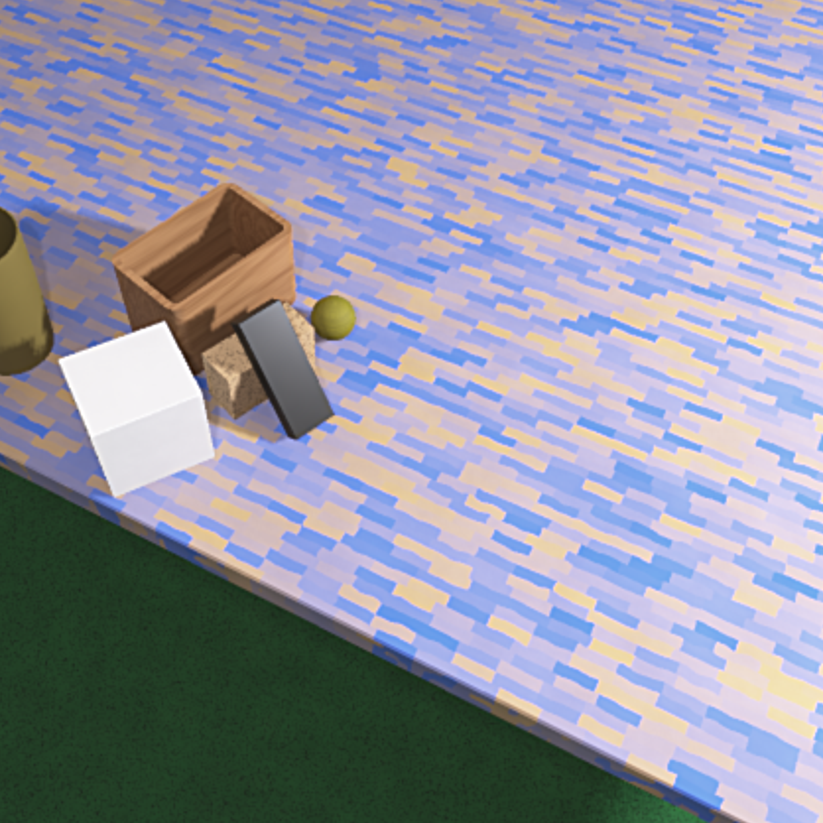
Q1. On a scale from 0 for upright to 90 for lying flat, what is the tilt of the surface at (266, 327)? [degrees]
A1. 39 degrees

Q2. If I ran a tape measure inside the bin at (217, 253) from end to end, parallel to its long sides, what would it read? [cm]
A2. 12.2 centimeters

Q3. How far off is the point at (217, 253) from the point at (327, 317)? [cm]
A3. 13.8 centimeters

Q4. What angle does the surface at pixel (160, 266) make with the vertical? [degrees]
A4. 0 degrees

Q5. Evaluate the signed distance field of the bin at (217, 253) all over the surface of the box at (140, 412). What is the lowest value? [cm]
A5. 1.3 centimeters

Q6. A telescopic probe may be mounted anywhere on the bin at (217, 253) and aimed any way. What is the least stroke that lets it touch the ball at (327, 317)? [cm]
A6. 3.1 centimeters

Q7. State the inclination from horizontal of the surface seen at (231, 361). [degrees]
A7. 0 degrees

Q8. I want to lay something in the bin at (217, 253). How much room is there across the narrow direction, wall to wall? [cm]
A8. 7.4 centimeters

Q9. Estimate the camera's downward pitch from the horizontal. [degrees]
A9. 54 degrees

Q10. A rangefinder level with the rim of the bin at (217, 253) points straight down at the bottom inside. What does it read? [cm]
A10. 7.9 centimeters

